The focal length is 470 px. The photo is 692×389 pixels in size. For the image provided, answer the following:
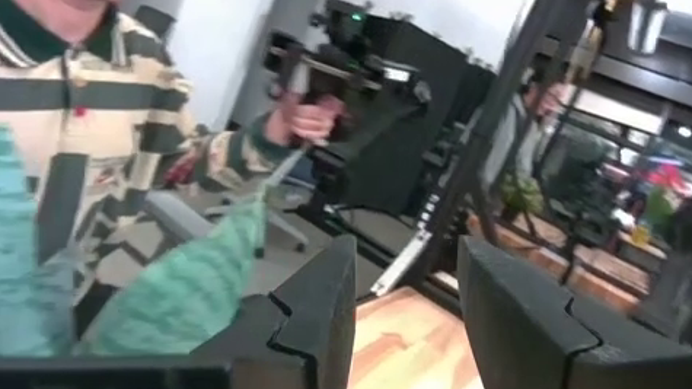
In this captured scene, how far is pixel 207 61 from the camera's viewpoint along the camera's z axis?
4125 mm

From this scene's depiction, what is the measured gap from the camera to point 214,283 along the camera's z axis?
195mm

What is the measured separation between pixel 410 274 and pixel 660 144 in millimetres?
4155

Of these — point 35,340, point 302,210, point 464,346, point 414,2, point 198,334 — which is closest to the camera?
point 35,340

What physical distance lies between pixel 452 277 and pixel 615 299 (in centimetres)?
96.9

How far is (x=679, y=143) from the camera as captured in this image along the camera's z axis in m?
3.928

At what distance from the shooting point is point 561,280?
1639mm

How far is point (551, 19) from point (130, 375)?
85.3 centimetres

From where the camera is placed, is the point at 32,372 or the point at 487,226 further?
the point at 487,226

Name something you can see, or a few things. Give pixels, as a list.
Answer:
- striped shirt [48, 95]

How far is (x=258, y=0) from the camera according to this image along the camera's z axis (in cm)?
419.4

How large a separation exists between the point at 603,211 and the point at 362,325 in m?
1.386

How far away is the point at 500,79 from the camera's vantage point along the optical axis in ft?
2.553

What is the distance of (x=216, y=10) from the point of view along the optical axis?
12.961 feet

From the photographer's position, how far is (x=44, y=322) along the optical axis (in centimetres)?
16.2

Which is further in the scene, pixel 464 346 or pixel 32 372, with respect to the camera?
pixel 464 346

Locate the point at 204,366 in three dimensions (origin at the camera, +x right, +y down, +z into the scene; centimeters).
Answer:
(-1.0, 1.3, 3.6)

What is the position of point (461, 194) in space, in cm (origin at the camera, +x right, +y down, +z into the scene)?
(20.1, -0.1, 81.4)
